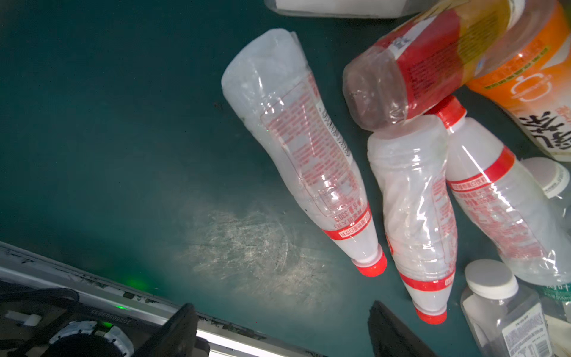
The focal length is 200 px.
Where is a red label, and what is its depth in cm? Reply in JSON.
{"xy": [342, 234], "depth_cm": 15.7}
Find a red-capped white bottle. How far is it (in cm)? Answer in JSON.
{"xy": [498, 194], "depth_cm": 16.5}
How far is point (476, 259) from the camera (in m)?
0.247
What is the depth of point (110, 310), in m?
0.189
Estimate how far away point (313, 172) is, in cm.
13.3
